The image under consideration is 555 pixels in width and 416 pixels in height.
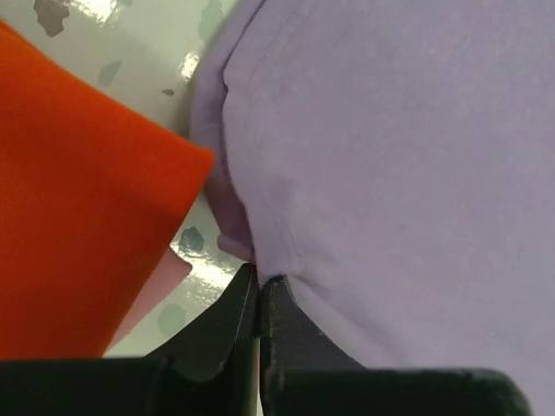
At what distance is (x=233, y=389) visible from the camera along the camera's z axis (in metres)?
0.056

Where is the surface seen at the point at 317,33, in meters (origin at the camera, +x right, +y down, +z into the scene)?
(0.019, -0.085, 0.206)

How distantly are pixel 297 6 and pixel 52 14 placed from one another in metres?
0.104

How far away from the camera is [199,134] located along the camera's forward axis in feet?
0.642

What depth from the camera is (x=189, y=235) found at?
21.3cm

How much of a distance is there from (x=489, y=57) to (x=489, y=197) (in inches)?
3.42

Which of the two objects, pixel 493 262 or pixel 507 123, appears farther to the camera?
pixel 493 262

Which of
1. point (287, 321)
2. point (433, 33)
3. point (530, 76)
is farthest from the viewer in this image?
point (530, 76)

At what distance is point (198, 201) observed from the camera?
0.688 ft

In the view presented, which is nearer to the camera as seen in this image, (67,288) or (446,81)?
(67,288)

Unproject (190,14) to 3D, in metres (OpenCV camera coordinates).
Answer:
(-0.037, -0.083, 0.183)

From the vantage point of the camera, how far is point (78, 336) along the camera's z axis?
13.2cm

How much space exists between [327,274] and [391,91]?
107 millimetres

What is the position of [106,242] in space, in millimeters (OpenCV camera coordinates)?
(-53, 11, 132)

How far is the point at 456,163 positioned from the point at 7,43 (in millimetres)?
232

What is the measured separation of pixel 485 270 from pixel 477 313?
31 mm

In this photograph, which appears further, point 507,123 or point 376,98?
point 507,123

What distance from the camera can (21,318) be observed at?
12.0cm

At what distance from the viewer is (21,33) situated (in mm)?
165

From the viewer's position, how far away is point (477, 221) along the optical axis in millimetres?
273

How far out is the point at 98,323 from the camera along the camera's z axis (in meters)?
0.136

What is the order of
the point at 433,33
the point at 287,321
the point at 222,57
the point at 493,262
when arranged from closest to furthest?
the point at 287,321 < the point at 222,57 < the point at 433,33 < the point at 493,262

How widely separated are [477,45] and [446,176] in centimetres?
7.8
